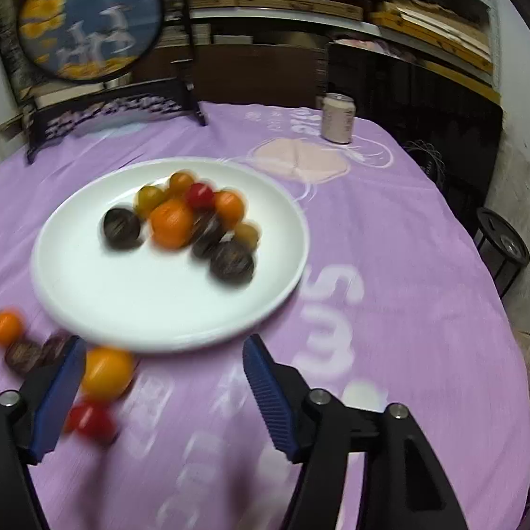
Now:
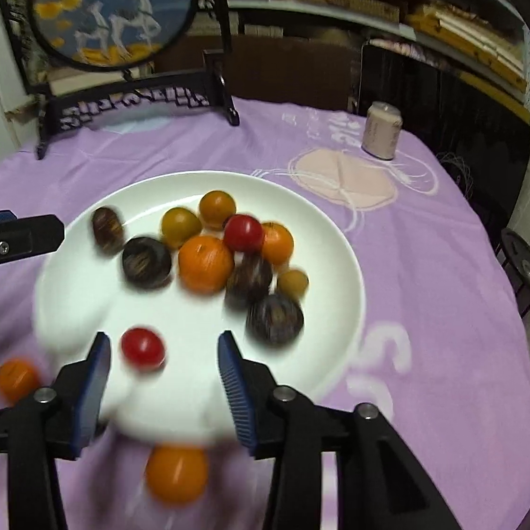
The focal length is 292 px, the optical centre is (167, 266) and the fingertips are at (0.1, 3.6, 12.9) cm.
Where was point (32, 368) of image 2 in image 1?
[19, 317]
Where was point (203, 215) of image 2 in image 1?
[170, 190]
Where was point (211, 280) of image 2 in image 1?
[175, 235]
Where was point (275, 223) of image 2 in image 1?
[230, 189]
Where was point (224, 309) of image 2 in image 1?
[190, 258]
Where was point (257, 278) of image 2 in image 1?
[212, 228]
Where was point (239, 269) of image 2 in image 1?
[198, 222]
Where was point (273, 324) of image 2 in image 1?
[226, 261]
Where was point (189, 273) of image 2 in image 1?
[158, 231]
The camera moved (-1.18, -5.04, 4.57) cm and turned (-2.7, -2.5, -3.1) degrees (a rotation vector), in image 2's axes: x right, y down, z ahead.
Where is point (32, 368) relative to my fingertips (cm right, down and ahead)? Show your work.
Match in image 1: (19, 317)
Lens distortion: too large to triangulate
Estimated depth ≈ 18.5 cm
Right of the camera ≈ -9.7 cm
Down from the camera ≈ 7.4 cm
From the fingertips = (right, down, depth) - fingertips = (-9.7, 7.4, 18.5) - (0.1, 3.6, 12.9) = (-9.8, 3.8, 5.6) cm
Between the fingers? no
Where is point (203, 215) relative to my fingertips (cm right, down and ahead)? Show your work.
Match in image 1: (170, 190)
Lens distortion: small
Corrected for the turn = (170, 190) rotated by (2.7, 2.5, 3.1) degrees = (187, 176)
Parallax in y = 176 - 215 = -39 px
Pixels from centre = 176 - 266 = -90 px
Depth = (focal length · move down - pixels from centre · move ahead) / parallax = (292 · (-5.04) - (-90) · 4.57) / (-39) = (-1471.68 - (-411.3)) / (-39) = -1060.38 / (-39) = 27.2 cm
Right of the camera = (x - centre x) · depth / focal length = (203 - 167) · 27.2 / 292 = 3.4 cm
Down from the camera = (y - centre y) · depth / focal length = (215 - 266) · 27.2 / 292 = -4.8 cm
From the fingertips = (right, down, depth) - fingertips = (3.4, -4.8, 27.2) - (0.1, 3.6, 12.9) = (3.3, -8.4, 14.3) cm
Between the fingers? no
